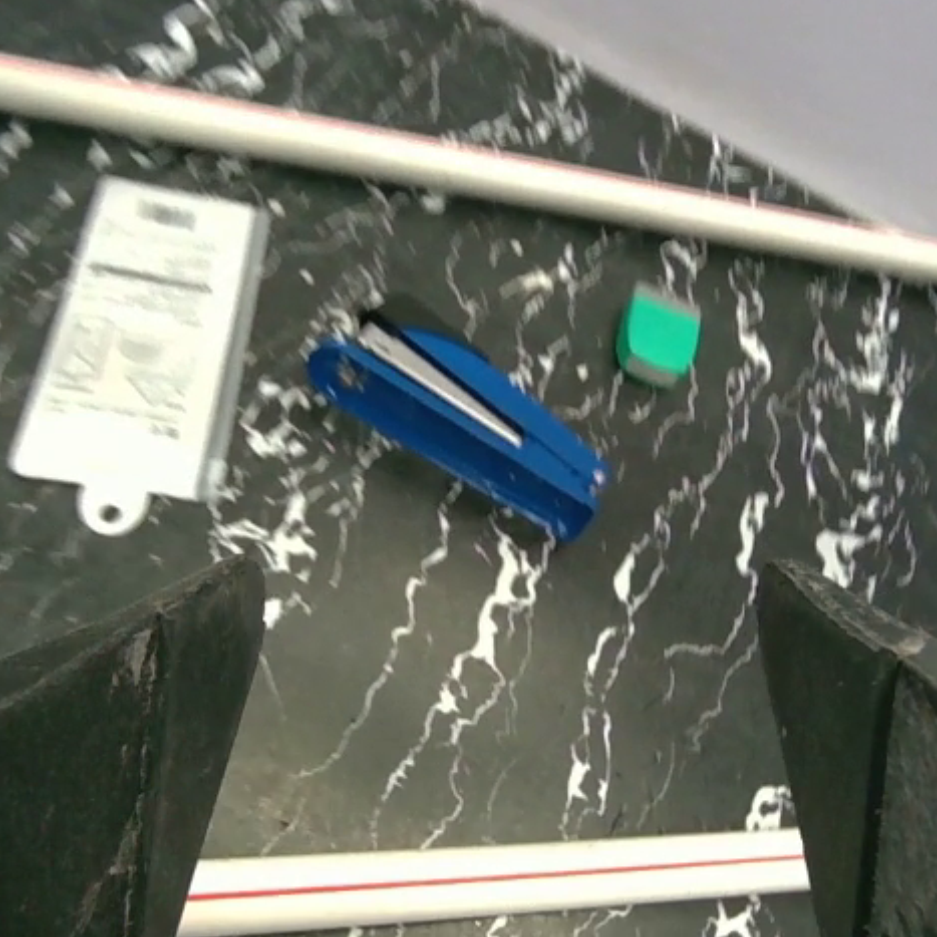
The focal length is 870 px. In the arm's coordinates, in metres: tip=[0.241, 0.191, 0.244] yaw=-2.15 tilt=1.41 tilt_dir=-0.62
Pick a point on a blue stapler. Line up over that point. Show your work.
Blue stapler: pixel (460, 426)
Going straight down, the gripper lands at: (360, 810)
Gap right in the image ≈ 0.025 m
Gap up in the image ≈ 0.163 m
Image right, in the arm's axes = (cos(yaw), sin(yaw)) = (cos(-2.15), sin(-2.15)) = (-0.547, -0.837)
Image up, in the arm's axes = (-sin(yaw), cos(yaw)) = (0.837, -0.547)
Move = gap right × image right + gap up × image up = 0.025 × (-0.547, -0.837) + 0.163 × (0.837, -0.547) = (0.123, -0.110) m
New position = tip + move = (0.241, 0.191) + (0.123, -0.110) = (0.364, 0.081) m
Distance to move = √(0.123² + (-0.110)²) = 0.165 m
Lined up to begin with (within 0.02 m)? 0.165 ≥ 0.02, so no
